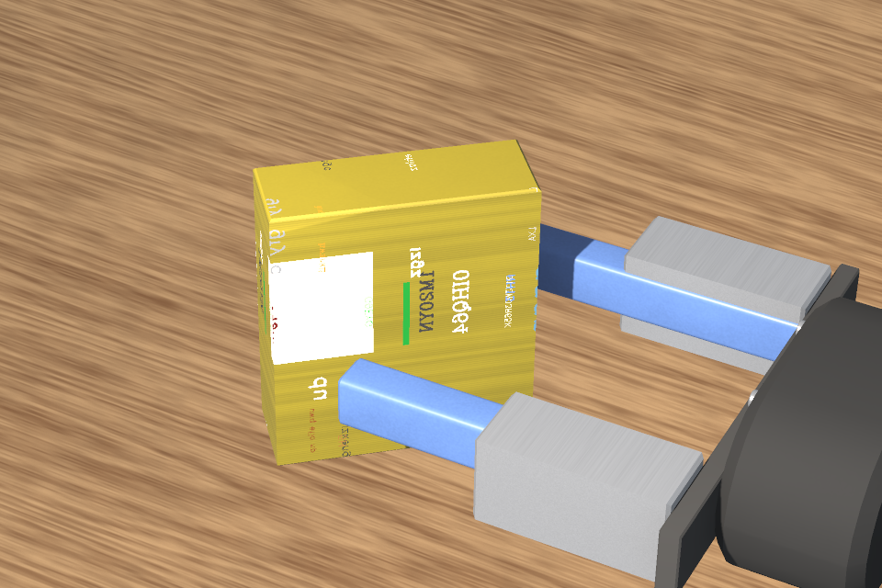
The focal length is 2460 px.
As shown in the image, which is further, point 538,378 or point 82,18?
point 82,18

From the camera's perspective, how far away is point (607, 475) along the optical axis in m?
0.61

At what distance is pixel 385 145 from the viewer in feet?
7.32

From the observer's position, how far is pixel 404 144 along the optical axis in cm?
223.2

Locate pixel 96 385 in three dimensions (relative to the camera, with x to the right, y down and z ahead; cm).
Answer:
(-29.0, 7.7, 207.7)

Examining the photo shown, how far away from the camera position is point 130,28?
7.628 ft

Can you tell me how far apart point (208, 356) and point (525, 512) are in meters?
1.48

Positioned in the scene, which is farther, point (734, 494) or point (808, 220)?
point (808, 220)

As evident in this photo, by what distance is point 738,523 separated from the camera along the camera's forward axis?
616mm

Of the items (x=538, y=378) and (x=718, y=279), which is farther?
(x=538, y=378)

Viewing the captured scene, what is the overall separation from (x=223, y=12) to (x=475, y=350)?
5.516ft

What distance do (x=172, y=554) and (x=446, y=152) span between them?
1.34 metres

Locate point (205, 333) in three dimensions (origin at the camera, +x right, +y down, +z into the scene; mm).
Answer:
(-202, 34, 2108)

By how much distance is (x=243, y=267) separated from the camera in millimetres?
2150

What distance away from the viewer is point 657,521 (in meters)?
0.61

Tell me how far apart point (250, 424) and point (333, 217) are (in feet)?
4.62

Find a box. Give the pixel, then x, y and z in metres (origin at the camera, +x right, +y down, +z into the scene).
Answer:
(392, 282), at (-0.013, -0.003, 0.672)

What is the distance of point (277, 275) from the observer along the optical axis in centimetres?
66.2
